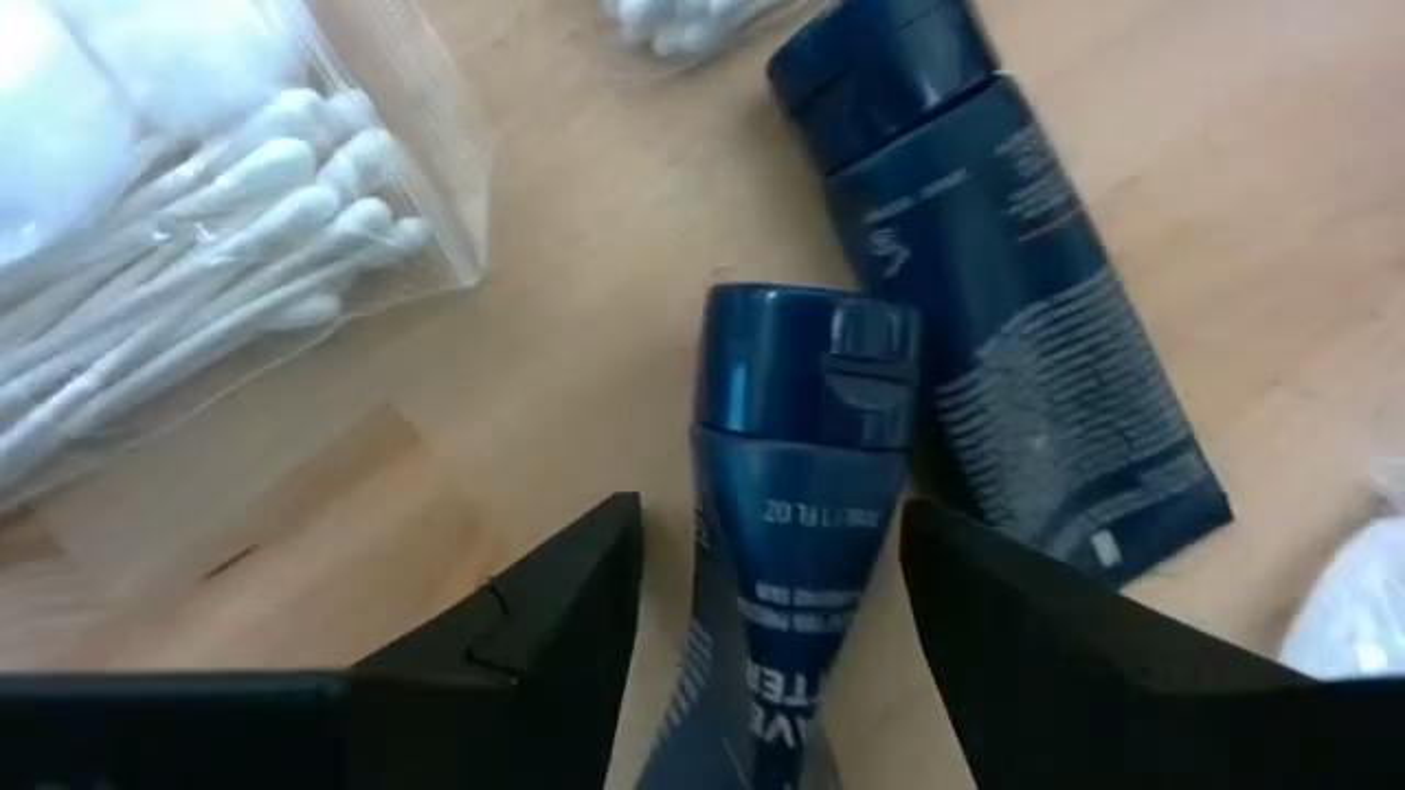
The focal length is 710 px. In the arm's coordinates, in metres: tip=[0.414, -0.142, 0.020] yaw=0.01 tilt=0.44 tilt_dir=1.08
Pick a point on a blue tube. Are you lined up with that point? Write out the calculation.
Blue tube: at (806, 358)
Going straight down, the gripper lands at: (774, 526)
Error right in the image ≈ -0.004 m
Error up in the image ≈ 0.023 m
Image right, in the arm's axes = (cos(yaw), sin(yaw)) = (cos(0.01), sin(0.01)) = (1.000, 0.010)
Image up, in the arm's axes = (-sin(yaw), cos(yaw)) = (-0.010, 1.000)
Move = error right · image right + error up · image up = -0.004 · (1.000, 0.010) + 0.023 · (-0.010, 1.000) = (-0.004, 0.023) m
Target = tip + move = (0.414, -0.142) + (-0.004, 0.023) = (0.410, -0.119) m
Length of the move = √((-0.004)² + 0.023²) = 0.023 m
Lined up (within 0.02 m)? 0.023 ≥ 0.02, so no
